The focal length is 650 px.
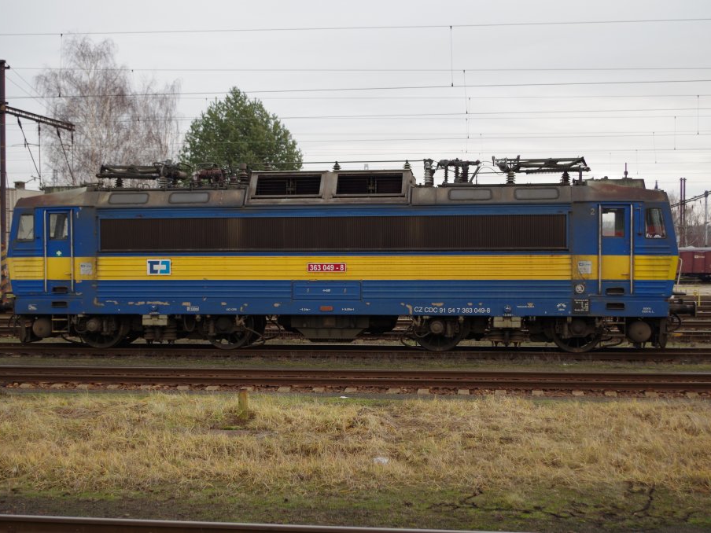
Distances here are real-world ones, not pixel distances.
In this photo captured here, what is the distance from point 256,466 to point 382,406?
3.32 m

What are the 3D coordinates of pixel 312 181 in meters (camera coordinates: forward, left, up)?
(14.57, 0.96, 1.92)

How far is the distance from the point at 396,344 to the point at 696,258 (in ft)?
127

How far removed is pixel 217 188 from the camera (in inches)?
583

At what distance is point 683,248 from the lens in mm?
48779

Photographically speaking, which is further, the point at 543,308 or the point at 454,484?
the point at 543,308

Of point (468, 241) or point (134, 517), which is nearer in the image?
point (134, 517)

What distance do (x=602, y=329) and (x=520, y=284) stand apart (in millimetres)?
2043

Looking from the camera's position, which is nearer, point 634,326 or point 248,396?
point 248,396

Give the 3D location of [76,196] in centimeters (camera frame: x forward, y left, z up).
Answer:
(1496, 644, 161)

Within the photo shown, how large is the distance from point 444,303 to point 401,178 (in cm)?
293

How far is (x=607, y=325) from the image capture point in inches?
548

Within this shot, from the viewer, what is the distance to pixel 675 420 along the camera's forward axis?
8.37 metres

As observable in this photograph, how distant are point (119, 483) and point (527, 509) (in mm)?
3954

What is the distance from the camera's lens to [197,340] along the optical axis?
18000 millimetres

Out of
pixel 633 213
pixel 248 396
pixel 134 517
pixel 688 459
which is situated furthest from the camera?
pixel 633 213

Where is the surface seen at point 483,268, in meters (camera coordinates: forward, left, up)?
(13.89, -2.73, -0.04)

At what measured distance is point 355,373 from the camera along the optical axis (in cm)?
1213

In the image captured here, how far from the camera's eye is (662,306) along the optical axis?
13445mm

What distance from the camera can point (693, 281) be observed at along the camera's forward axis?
48218 millimetres

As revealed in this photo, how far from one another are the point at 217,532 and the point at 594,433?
494cm

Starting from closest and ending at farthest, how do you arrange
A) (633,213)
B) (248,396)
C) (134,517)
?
(134,517) < (248,396) < (633,213)

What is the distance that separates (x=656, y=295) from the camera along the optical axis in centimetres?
1348
